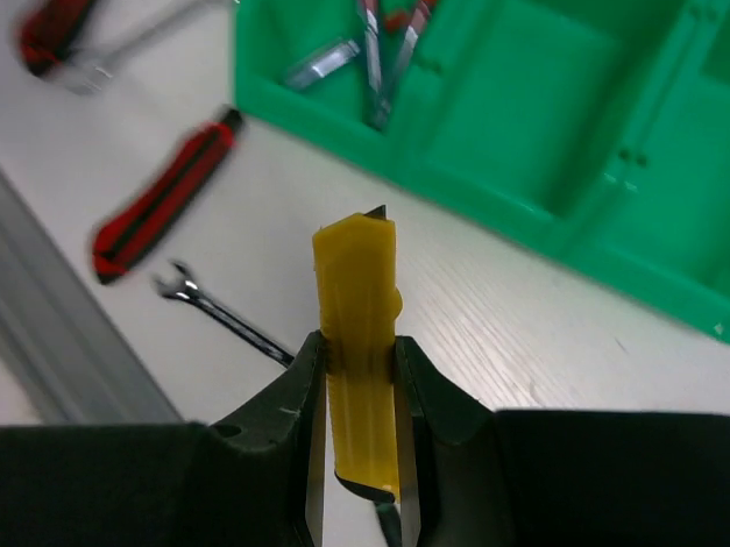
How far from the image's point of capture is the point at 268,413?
0.276ft

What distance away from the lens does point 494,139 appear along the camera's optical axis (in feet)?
1.058

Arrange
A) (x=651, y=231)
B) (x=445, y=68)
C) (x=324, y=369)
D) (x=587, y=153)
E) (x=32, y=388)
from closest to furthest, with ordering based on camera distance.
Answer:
(x=324, y=369) < (x=445, y=68) < (x=587, y=153) < (x=651, y=231) < (x=32, y=388)

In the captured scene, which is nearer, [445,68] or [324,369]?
[324,369]

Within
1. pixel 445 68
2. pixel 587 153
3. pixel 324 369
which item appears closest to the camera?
pixel 324 369

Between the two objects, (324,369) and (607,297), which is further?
(607,297)

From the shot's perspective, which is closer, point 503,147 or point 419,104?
point 419,104

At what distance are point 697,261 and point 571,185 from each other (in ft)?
0.350

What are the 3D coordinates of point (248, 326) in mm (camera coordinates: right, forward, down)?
(-83, 329, 38)

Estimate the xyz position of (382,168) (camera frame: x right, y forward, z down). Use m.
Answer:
(0.011, 0.298, -0.069)

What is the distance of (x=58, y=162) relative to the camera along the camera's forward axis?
0.349 meters

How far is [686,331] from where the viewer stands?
1.003 ft

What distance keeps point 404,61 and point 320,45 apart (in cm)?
7.7

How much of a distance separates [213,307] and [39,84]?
0.742 feet

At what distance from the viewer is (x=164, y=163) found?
341 mm

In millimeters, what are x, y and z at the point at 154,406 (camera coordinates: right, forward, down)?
(-155, 335, 98)

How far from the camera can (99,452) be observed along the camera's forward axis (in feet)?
0.108

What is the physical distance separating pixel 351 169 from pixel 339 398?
22.0cm

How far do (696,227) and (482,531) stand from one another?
33.9 centimetres

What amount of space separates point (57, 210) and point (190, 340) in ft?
0.477

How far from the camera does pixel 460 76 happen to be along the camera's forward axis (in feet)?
0.982

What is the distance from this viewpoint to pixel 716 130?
0.311 m

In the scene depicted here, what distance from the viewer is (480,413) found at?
8.4 cm
